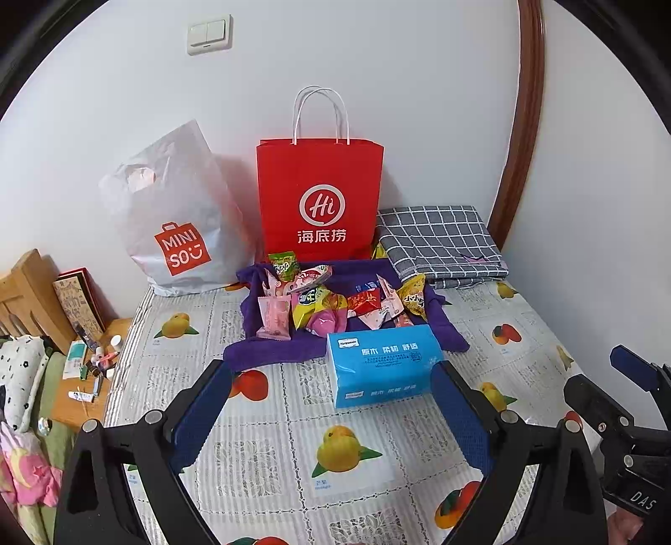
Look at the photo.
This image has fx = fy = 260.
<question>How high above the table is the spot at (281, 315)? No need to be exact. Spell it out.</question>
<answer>four centimetres</answer>
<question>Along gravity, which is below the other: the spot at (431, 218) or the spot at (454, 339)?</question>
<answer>the spot at (454, 339)</answer>
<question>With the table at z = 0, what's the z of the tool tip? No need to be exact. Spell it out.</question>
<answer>twenty-one centimetres</answer>
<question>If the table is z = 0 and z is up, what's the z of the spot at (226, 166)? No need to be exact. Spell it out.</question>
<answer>twenty-two centimetres</answer>
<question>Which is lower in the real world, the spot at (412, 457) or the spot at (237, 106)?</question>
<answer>the spot at (412, 457)</answer>
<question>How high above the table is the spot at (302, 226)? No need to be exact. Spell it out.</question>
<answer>eleven centimetres</answer>
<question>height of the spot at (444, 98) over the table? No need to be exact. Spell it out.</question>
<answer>forty-one centimetres</answer>
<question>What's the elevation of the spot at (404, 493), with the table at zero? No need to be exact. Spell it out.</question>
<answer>zero centimetres</answer>
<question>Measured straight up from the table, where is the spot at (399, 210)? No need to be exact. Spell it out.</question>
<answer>ten centimetres</answer>
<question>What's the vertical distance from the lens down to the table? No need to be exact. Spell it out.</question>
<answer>thirty-two centimetres</answer>
